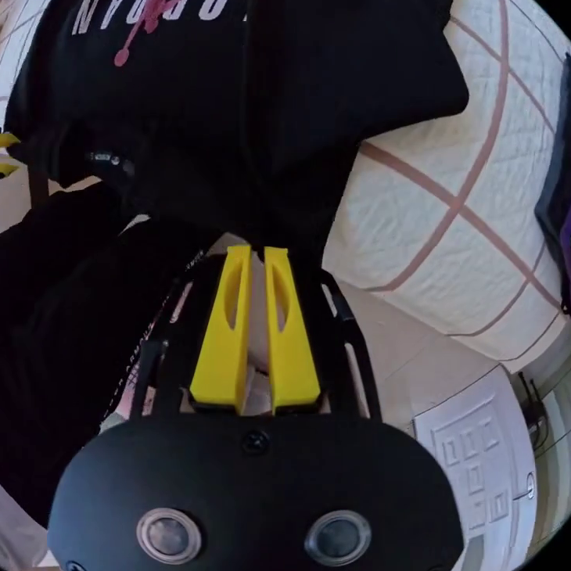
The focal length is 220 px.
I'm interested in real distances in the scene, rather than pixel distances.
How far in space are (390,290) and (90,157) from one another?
1.313ft

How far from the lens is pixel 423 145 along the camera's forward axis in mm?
140

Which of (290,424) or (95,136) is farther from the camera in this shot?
(95,136)

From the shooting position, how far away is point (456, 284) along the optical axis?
20.6 centimetres

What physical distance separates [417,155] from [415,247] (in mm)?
86

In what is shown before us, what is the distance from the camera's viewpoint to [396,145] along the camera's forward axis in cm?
14.6

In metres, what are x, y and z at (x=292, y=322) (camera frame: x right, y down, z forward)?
(0.003, 0.014, 0.082)

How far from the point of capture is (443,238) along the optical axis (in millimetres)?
182

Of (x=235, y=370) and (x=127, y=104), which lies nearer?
(x=235, y=370)

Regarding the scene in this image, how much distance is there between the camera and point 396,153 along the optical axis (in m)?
0.15

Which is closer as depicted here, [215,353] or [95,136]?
[215,353]

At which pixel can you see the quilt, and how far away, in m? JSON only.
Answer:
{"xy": [448, 224], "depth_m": 0.173}

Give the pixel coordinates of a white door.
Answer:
[479,451]

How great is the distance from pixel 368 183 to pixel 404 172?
0.04 m

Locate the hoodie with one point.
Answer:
[291,68]

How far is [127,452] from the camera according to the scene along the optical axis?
36mm

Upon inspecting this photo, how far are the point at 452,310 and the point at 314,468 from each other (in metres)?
0.28

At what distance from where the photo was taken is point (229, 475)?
3.8cm

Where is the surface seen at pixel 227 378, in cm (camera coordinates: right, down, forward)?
(-1.8, 2.9, 6.3)

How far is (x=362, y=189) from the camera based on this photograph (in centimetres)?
17.2
